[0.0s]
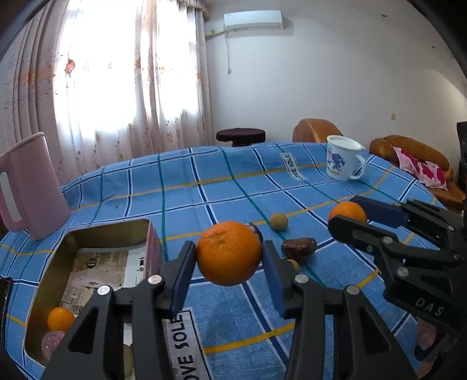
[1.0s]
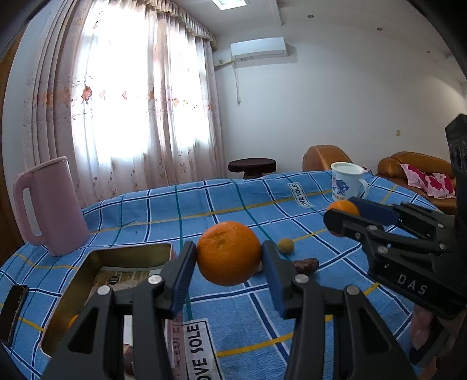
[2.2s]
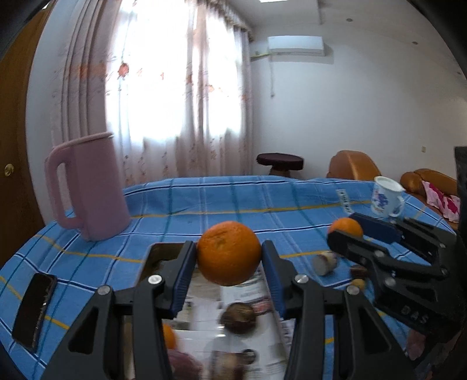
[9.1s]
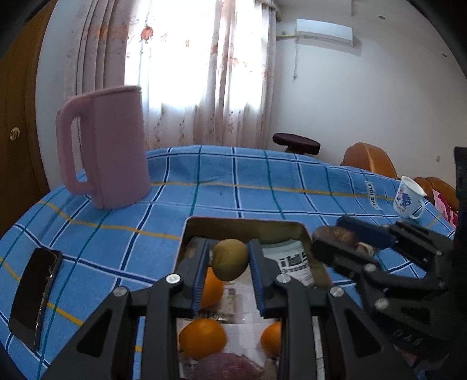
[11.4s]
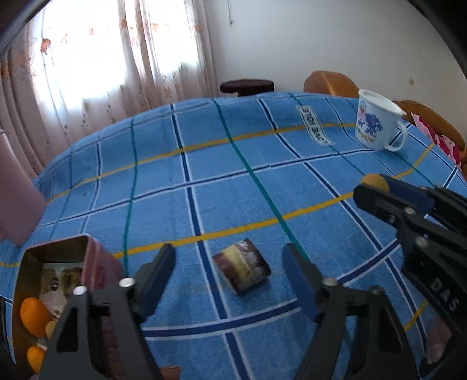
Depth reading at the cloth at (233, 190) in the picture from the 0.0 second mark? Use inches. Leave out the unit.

13.9

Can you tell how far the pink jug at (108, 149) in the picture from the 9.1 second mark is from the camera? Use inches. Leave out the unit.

9.3

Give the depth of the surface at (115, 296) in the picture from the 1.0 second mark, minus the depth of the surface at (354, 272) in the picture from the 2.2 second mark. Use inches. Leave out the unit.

-5.3

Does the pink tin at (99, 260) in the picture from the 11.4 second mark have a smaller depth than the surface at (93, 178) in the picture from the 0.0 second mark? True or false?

true

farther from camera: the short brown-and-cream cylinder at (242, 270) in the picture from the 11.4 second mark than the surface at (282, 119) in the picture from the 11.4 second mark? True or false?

false

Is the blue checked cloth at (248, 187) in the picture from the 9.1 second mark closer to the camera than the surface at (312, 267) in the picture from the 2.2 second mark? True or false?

false

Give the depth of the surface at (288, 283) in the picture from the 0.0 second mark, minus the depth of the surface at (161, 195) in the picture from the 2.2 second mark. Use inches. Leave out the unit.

-13.8

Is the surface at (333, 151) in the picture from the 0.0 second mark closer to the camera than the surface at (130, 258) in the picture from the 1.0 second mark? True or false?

false

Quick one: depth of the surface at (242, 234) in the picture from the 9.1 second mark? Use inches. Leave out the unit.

8.9

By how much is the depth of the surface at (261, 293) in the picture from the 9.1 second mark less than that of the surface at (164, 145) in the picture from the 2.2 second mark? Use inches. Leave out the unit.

43.5

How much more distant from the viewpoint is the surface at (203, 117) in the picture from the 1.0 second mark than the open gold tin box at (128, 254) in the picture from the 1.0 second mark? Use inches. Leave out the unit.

71.5

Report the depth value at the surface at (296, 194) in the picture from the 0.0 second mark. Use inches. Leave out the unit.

12.9

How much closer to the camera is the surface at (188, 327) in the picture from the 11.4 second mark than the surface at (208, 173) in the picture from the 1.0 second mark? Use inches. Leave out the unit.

83.1

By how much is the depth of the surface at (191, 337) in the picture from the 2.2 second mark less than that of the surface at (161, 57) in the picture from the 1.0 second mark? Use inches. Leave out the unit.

40.6

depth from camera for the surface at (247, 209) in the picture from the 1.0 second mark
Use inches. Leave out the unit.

16.8

